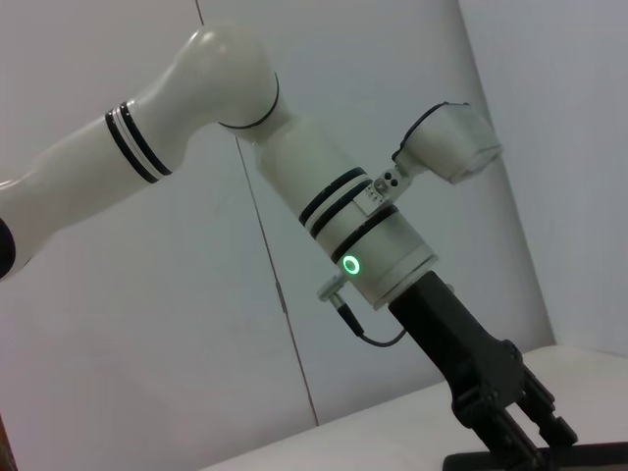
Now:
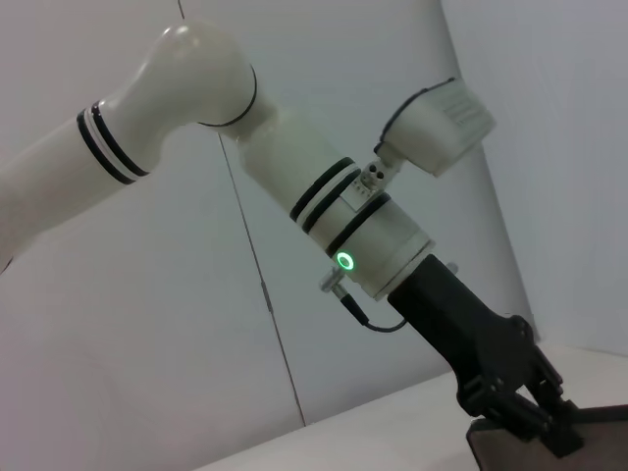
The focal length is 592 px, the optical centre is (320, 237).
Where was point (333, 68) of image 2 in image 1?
[349, 69]
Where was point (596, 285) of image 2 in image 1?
[612, 290]
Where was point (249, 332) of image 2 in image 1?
[263, 332]
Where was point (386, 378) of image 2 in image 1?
[399, 380]
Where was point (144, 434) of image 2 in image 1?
[159, 431]
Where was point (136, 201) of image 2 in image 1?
[154, 201]
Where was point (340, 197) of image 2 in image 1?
[353, 202]
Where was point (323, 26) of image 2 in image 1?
[340, 28]
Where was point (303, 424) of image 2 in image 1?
[316, 423]
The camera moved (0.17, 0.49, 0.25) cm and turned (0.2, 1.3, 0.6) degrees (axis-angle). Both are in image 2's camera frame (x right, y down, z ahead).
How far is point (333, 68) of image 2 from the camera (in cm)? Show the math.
Match in image 1: (349, 69)
Lens distortion: small
With the camera's turn undone = (349, 69) rotated by (-0.2, -1.3, -0.6) degrees = (334, 71)
Shift in y = 71 - 68 = 3 px, too small to triangulate
Depth by eye ≈ 84.5 cm
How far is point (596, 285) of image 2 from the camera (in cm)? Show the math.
Match in image 1: (612, 290)
Lens distortion: small
With the camera's turn undone = (612, 290) rotated by (-0.2, -1.3, -0.6) degrees = (596, 289)
Shift in y = 289 - 285 = 4 px, too small to triangulate
Depth by eye ≈ 73.6 cm
